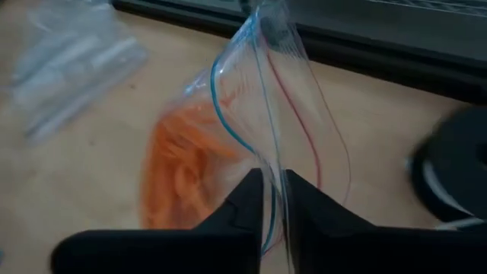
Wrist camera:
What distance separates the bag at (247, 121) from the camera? 19.0 centimeters
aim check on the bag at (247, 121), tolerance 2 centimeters yes
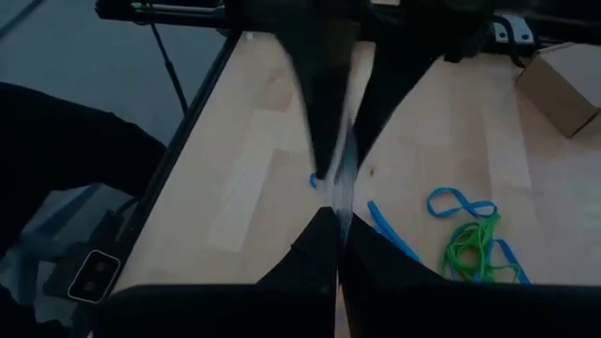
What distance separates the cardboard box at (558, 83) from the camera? 36.1 centimeters
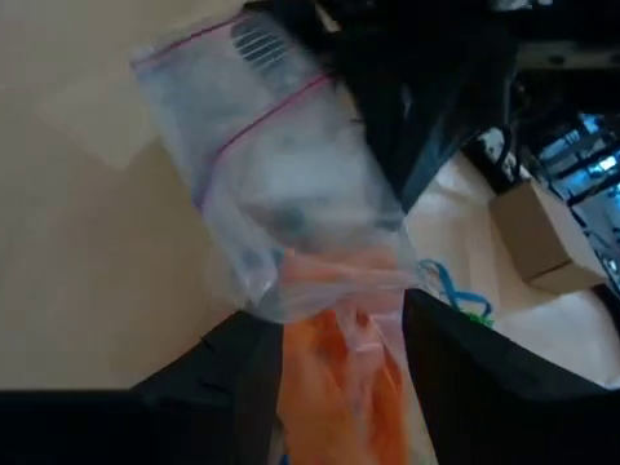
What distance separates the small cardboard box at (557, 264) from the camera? 41.8 centimeters
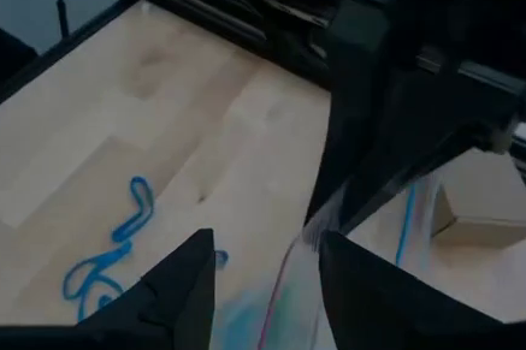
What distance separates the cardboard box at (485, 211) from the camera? 39.3 centimeters
